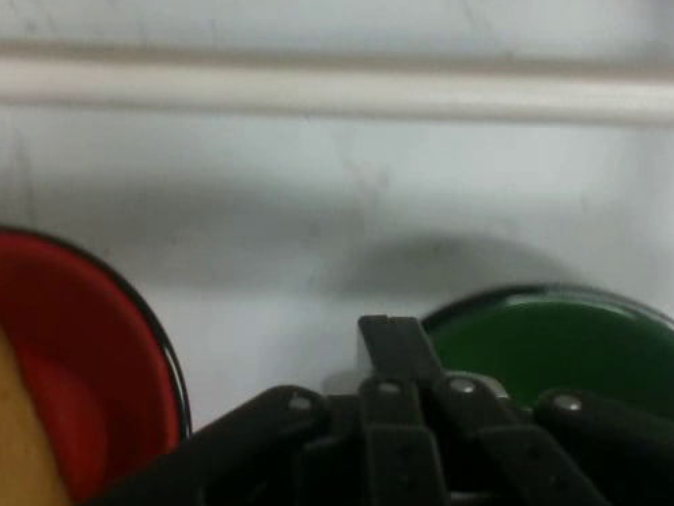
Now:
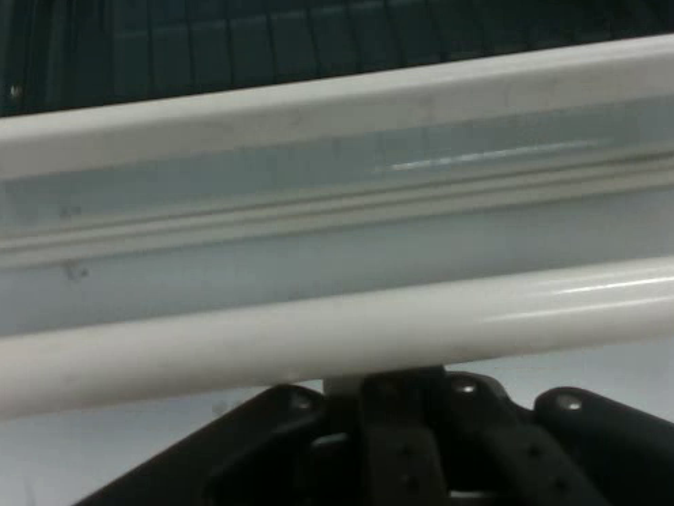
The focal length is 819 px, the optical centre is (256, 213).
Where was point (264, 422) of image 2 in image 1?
on the gripper
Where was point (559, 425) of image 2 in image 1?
on the gripper
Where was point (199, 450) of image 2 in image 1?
on the gripper
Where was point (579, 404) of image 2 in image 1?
on the gripper
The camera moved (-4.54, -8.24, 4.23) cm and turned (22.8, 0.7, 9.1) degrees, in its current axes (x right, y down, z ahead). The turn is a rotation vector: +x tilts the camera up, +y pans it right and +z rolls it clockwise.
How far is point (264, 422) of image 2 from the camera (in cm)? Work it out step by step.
Match in image 1: it moves with the camera, so can't triangulate
Depth: about 12.5 cm
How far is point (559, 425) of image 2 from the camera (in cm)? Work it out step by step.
Match in image 1: it moves with the camera, so can't triangulate
Depth: about 13.0 cm
